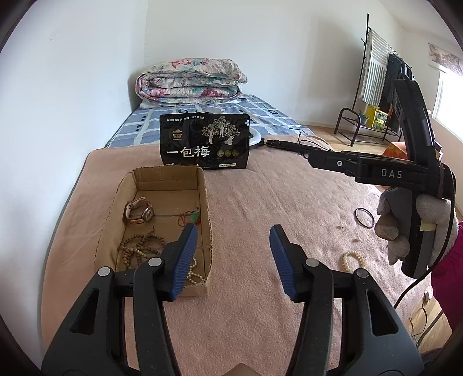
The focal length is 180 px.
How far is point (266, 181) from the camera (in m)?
0.465
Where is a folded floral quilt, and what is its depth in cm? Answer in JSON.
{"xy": [191, 80], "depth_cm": 100.5}
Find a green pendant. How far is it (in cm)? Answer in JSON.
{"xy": [192, 218], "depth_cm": 33.9}
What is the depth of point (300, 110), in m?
1.869
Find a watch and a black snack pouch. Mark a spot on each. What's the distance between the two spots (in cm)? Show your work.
Watch: pixel (137, 210), depth: about 33.3 cm
Black snack pouch: pixel (203, 144), depth: about 45.5 cm
Offset in the image plane: about 20.2 cm
Depth offset = 45.5 - 33.3 = 12.2 cm
Straight-line distance = sqrt(offset in the image plane^2 + depth offset^2) = sqrt(20.2^2 + 12.2^2) = 23.6 cm
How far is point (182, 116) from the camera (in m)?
0.416
